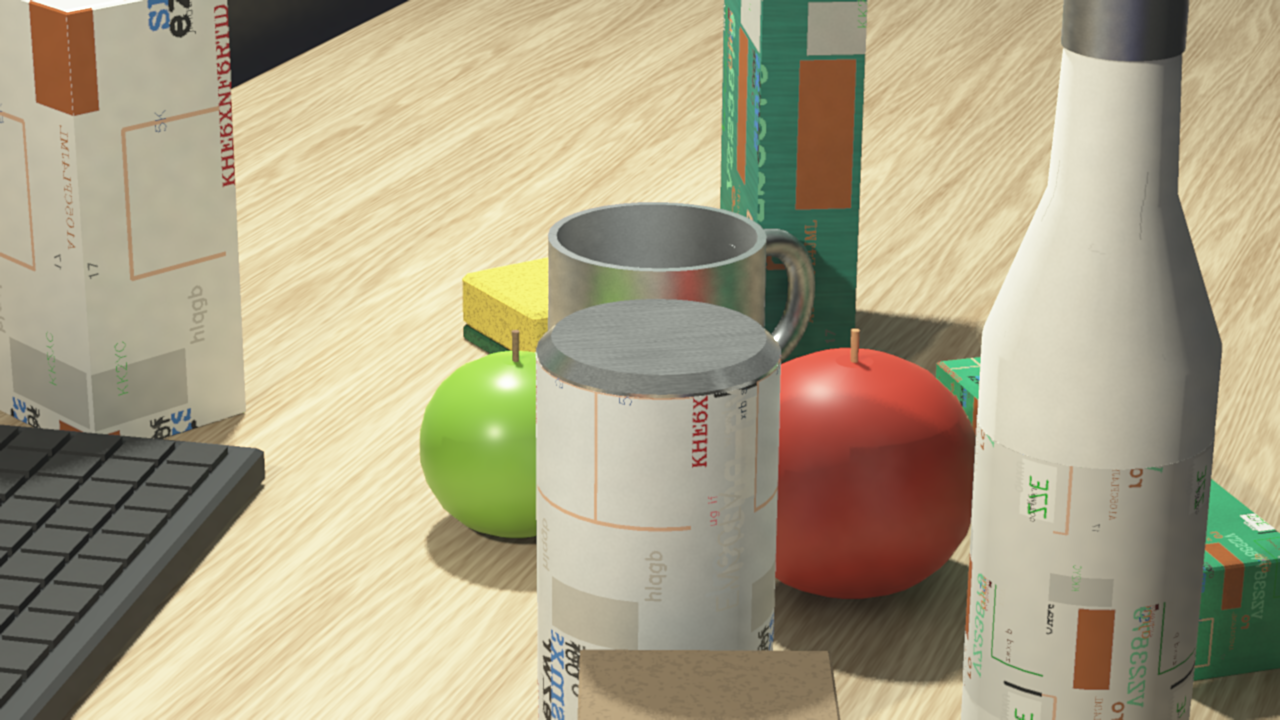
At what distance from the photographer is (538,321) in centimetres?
103.7

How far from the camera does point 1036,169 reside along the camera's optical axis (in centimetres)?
130.4

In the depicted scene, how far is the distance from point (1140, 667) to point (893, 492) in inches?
5.69

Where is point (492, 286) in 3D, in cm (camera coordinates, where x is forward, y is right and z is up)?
(106.4, -5.7, 2.8)

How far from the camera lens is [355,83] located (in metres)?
1.436

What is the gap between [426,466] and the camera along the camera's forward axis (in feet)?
2.954

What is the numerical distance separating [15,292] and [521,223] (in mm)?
295

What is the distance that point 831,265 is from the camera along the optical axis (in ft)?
3.355

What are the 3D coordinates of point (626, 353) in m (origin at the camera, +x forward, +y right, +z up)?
(0.733, -0.004, 0.002)

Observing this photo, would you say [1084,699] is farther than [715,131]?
No

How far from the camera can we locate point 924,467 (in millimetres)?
836

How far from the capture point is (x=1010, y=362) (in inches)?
26.98

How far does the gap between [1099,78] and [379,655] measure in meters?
0.299

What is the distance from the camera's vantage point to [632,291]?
0.931m

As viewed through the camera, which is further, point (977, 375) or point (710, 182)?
point (710, 182)

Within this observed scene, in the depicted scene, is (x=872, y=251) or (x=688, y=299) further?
(x=872, y=251)

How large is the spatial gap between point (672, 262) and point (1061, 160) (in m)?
0.338

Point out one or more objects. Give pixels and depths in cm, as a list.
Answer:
- can [653, 485]: 72.5 cm
